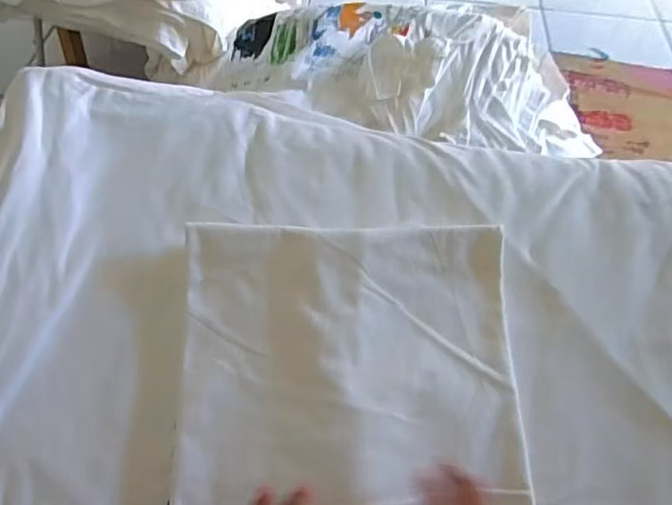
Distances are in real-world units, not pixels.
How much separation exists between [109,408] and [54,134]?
0.878ft

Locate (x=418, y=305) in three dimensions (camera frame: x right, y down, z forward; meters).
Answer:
(0.067, 0.047, 0.469)

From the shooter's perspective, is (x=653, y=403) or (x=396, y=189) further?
(x=396, y=189)

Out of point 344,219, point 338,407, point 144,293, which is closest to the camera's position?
point 338,407

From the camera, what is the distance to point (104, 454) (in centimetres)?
39.0

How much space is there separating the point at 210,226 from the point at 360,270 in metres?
0.136

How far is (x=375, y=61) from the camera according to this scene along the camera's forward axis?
3.050 feet

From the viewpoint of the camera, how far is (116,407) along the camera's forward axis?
0.408 m

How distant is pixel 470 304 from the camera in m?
0.481

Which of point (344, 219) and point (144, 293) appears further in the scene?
point (344, 219)

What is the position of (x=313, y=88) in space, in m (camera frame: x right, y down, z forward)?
(-0.042, -0.253, 0.923)

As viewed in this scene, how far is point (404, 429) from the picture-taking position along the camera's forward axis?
409 millimetres

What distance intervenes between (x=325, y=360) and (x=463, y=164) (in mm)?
263

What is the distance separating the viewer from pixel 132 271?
46.6 centimetres

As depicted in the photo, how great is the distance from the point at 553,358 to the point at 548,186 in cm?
17.8

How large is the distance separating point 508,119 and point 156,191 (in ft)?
2.039

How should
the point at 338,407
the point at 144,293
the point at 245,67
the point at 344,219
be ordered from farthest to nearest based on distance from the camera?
the point at 245,67 → the point at 344,219 → the point at 144,293 → the point at 338,407

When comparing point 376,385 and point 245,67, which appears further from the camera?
point 245,67

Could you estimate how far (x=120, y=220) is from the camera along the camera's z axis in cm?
49.5

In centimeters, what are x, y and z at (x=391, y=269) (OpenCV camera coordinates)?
(4.4, 1.7, 47.5)

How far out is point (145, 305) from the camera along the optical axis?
450 mm

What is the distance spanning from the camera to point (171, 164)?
0.536 m

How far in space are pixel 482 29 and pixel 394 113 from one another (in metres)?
0.210
